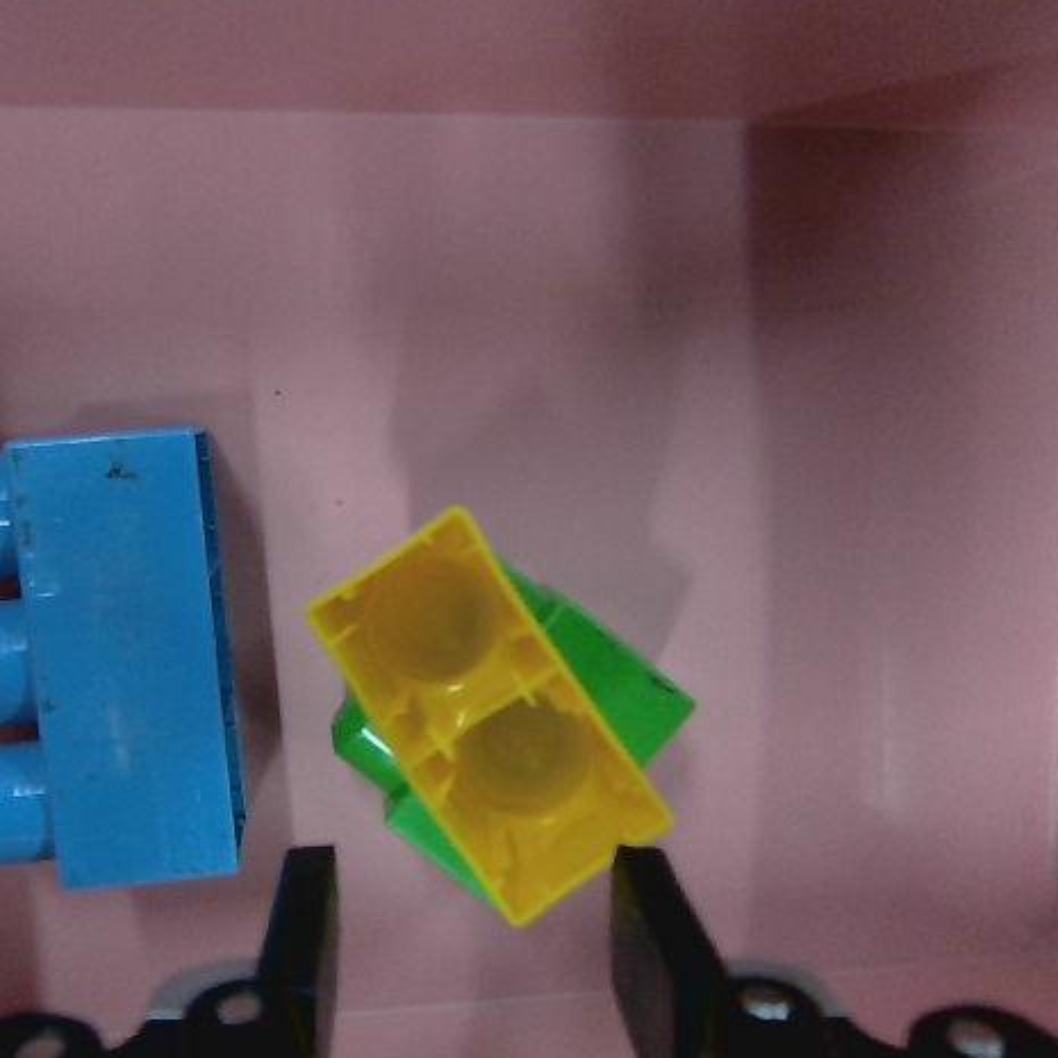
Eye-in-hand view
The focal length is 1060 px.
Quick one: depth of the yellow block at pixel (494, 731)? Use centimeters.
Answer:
In camera coordinates, the yellow block at pixel (494, 731) has a depth of 19.7 cm.
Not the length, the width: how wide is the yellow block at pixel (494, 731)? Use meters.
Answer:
To fit around the yellow block at pixel (494, 731), the fingers should spread 0.035 m.
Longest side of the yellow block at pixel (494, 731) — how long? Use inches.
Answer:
At its longest, the yellow block at pixel (494, 731) measures roughly 2.7 in.
